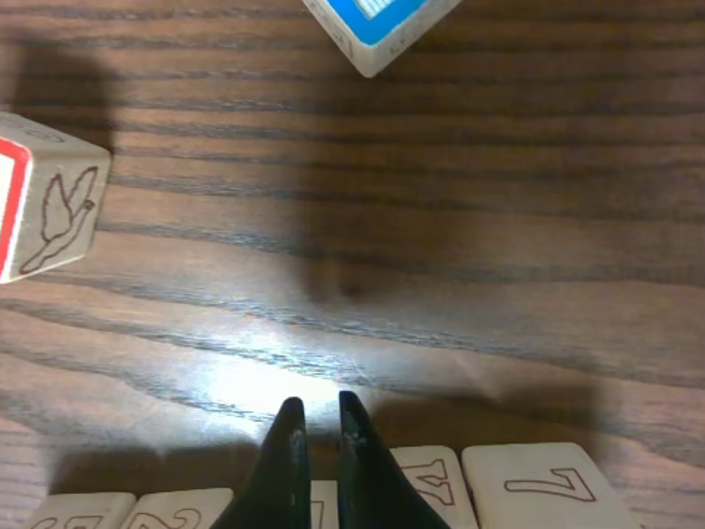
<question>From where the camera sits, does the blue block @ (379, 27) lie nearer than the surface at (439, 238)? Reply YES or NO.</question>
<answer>YES</answer>
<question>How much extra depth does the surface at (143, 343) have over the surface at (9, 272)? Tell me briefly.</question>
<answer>Roughly 3.3 cm farther from the camera.</answer>
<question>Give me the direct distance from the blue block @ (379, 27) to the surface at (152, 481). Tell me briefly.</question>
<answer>Looks like 13.2 cm.</answer>
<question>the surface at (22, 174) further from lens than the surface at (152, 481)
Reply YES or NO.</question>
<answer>NO</answer>
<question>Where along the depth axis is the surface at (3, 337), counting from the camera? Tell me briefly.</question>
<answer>That's 12.6 cm.</answer>
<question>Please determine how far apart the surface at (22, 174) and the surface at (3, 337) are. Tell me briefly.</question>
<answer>Approximately 6.5 cm.</answer>
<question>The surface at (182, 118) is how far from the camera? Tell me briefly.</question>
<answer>Close to 11.3 cm.</answer>
